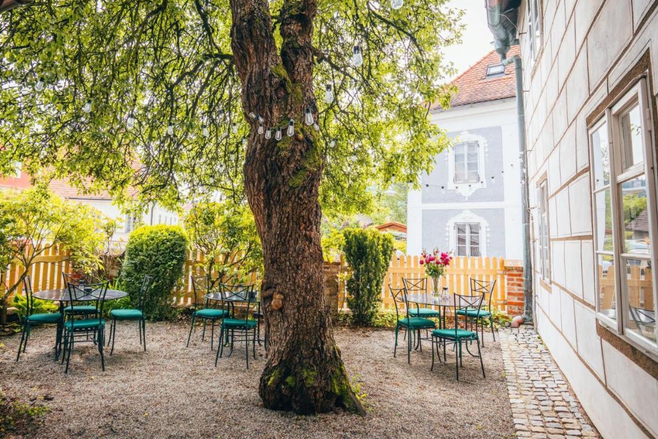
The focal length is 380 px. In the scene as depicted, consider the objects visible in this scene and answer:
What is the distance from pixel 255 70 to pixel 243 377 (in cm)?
344

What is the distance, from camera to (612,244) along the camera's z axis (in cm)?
290

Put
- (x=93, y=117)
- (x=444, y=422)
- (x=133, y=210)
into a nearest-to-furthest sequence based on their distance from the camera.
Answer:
(x=444, y=422)
(x=93, y=117)
(x=133, y=210)

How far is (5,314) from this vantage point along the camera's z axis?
6.29m

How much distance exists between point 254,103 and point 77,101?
8.86 ft

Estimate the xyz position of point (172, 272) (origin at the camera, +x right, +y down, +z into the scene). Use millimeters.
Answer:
(-3297, 1104, 7839)

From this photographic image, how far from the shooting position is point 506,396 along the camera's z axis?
421 centimetres

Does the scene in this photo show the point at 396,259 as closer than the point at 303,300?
No

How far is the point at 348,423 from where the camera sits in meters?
3.27

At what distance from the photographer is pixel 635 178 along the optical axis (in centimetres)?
247

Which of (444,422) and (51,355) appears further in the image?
(51,355)

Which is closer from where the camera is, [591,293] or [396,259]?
[591,293]

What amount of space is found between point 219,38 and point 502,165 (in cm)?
1006

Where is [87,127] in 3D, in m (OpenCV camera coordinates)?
(-3.06, -1.16, 4.66)

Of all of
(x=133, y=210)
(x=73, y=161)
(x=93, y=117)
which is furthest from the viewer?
(x=133, y=210)

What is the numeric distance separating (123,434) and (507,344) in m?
5.74

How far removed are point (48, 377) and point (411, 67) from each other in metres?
6.23

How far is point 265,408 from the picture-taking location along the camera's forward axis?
11.4 feet

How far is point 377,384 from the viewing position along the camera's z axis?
4.38 metres

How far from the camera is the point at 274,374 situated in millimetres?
3450

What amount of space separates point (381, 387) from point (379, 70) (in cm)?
455

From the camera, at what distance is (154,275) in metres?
7.57

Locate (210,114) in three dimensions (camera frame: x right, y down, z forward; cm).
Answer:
(-176, -156, 553)
